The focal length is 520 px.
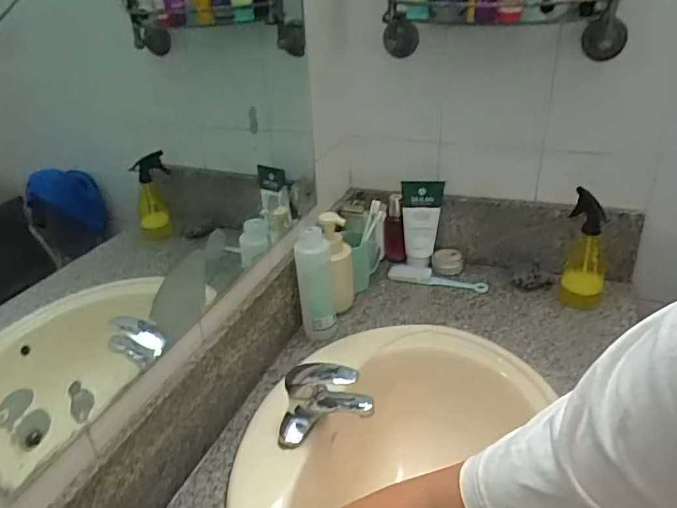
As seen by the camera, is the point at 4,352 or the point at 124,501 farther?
the point at 4,352

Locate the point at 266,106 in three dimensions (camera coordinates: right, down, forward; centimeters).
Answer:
(-15.1, -31.0, 109.3)

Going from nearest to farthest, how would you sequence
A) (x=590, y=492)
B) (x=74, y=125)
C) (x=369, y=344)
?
(x=590, y=492) → (x=369, y=344) → (x=74, y=125)

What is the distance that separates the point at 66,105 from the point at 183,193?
1.038 ft

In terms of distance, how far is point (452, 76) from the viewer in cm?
93.4

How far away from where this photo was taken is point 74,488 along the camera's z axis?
51.9 centimetres

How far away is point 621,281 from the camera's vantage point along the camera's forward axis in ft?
3.364

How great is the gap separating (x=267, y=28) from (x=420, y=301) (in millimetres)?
584

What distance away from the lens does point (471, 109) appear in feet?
3.183

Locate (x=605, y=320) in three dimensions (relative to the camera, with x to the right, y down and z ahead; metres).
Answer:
(0.476, 0.118, 0.927)

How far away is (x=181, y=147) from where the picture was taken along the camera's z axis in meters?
1.181

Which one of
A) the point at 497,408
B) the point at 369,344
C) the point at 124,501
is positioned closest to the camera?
the point at 124,501

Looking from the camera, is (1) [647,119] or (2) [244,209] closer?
(1) [647,119]

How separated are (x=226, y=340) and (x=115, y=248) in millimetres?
590

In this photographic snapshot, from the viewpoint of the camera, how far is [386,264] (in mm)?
1151

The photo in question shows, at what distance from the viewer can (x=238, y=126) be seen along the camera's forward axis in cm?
114.8

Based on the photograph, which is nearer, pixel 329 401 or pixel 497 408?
pixel 329 401

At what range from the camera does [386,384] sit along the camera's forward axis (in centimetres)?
84.4

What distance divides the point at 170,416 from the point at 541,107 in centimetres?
85.2

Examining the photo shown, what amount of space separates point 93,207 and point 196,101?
1.438 ft

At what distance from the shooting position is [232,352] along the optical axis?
0.763m

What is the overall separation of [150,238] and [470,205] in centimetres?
75.5

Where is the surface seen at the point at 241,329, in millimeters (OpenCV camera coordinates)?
(-147, 114, 789)
